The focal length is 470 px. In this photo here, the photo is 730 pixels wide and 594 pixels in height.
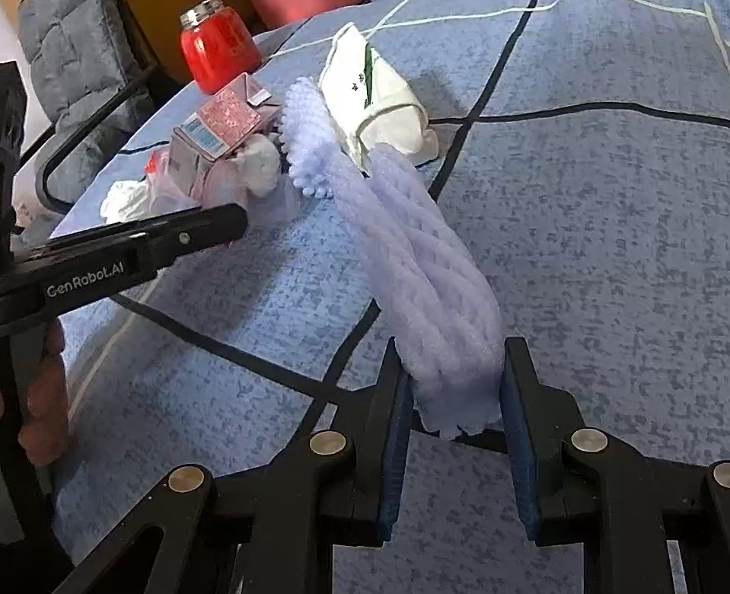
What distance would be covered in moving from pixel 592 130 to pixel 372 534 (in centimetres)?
19.0

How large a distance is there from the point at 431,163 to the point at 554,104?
0.071 metres

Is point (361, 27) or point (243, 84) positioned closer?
point (243, 84)

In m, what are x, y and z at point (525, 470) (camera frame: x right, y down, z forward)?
(0.027, 0.032, 0.077)

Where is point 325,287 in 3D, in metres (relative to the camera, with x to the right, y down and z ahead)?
(-0.017, -0.004, 0.201)

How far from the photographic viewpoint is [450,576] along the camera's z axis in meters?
0.108

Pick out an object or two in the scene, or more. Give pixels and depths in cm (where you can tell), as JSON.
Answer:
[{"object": "grey chair", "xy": [74, 44], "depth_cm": 55.9}, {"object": "purple foam net", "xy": [425, 257]}]

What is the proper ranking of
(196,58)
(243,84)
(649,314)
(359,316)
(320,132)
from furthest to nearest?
(196,58), (243,84), (320,132), (359,316), (649,314)

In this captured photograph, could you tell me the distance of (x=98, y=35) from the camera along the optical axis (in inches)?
20.64

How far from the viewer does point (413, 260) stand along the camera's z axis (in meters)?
0.131

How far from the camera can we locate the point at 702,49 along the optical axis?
197 mm

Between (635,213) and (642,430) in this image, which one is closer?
(642,430)

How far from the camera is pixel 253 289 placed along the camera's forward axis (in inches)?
8.75

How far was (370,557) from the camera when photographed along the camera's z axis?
12.0cm

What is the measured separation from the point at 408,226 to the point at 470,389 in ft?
0.185

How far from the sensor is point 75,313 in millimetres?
295

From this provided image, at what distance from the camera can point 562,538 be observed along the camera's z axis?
6.6 cm

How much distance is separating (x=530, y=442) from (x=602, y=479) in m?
0.016
